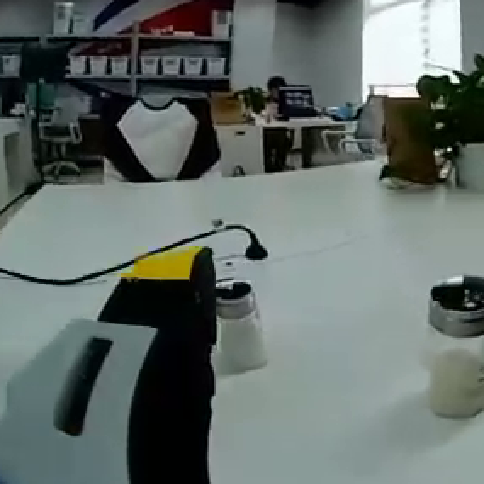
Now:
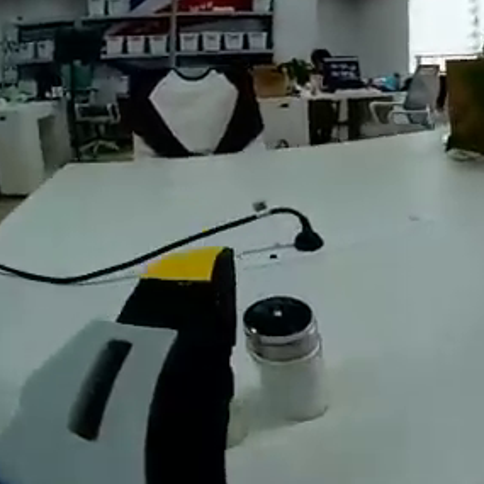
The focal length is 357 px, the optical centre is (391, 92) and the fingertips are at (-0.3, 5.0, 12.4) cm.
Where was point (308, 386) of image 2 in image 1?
[250, 344]
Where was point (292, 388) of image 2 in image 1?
[241, 344]
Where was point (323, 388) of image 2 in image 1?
[263, 348]
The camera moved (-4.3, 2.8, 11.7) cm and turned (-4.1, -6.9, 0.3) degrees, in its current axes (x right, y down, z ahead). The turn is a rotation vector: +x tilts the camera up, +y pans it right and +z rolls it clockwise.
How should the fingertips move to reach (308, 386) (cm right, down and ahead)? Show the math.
In image 1: (250, 344)
Lens distortion: large, but it has little effect on this depth
Corrected for the turn = (250, 344) rotated by (4.1, 6.9, -0.3) degrees = (304, 300)
Disparity in y = 300 - 386 = -86 px
Pixels from centre = 300 - 92 = 208 px
Depth = (focal length · move down - pixels from centre · move ahead) / disparity = (357 · 2.8 - 208 · 11.7) / (-86) = (999.6 - 2433.6) / (-86) = -1434 / (-86) = 16.7 cm
Right of the camera ≈ -5.3 cm
Down from the camera ≈ 18.9 cm
From the fingertips = (right, down, depth) - fingertips = (-5.3, 18.9, 16.7) - (-0.3, 5.0, 12.4) = (-5.0, 13.9, 4.3) cm
If I closed now, would that point be between the fingertips? no
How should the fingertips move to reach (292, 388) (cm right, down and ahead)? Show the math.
In image 1: (241, 344)
Lens distortion: large, but it has little effect on this depth
Corrected for the turn = (241, 344) rotated by (4.1, 6.9, -0.3) degrees = (296, 299)
Disparity in y = 299 - 388 = -89 px
Pixels from centre = 299 - 92 = 207 px
Depth = (focal length · move down - pixels from centre · move ahead) / disparity = (357 · 2.8 - 207 · 11.7) / (-89) = (999.6 - 2421.9) / (-89) = -1422.3 / (-89) = 16.0 cm
Right of the camera ≈ -6.2 cm
Down from the camera ≈ 18.5 cm
From the fingertips = (right, down, depth) - fingertips = (-6.2, 18.5, 16.0) - (-0.3, 5.0, 12.4) = (-5.9, 13.5, 3.6) cm
If I closed now, would that point be between the fingertips? no
